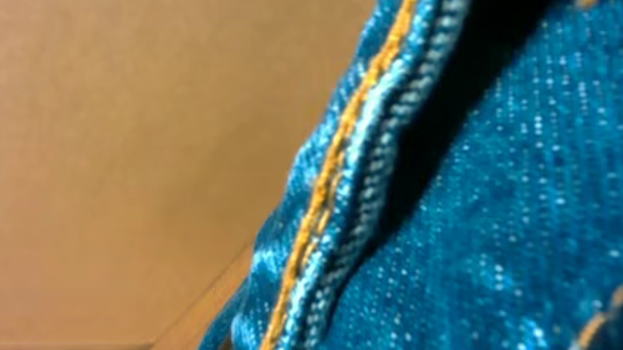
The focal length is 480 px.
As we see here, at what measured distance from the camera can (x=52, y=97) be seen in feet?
1.433

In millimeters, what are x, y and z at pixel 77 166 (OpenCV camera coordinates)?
(-246, -9, 505)

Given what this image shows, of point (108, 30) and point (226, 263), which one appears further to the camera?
point (226, 263)

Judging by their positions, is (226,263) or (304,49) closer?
(304,49)

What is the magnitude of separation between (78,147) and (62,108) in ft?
0.175

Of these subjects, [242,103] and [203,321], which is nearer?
[242,103]

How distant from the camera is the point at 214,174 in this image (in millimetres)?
578

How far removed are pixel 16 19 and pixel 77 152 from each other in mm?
151

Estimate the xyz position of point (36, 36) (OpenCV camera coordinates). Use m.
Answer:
(-0.228, -0.115, 0.391)

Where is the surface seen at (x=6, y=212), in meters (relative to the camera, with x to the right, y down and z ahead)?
(-0.329, 0.040, 0.521)

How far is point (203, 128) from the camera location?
0.520 metres

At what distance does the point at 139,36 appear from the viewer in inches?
16.50

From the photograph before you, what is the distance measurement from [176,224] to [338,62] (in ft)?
0.976

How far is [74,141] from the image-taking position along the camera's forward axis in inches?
18.89

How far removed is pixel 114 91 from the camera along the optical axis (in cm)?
45.3

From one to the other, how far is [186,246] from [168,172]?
6.00 inches

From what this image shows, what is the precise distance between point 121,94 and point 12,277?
1.026ft

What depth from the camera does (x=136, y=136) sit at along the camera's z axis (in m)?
0.499

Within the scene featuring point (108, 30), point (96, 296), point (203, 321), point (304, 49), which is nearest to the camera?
point (108, 30)

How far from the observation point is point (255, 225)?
682 mm

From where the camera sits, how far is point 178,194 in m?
0.585

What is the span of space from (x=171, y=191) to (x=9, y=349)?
0.394 meters

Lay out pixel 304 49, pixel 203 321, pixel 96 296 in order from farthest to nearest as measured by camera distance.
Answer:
pixel 203 321, pixel 96 296, pixel 304 49
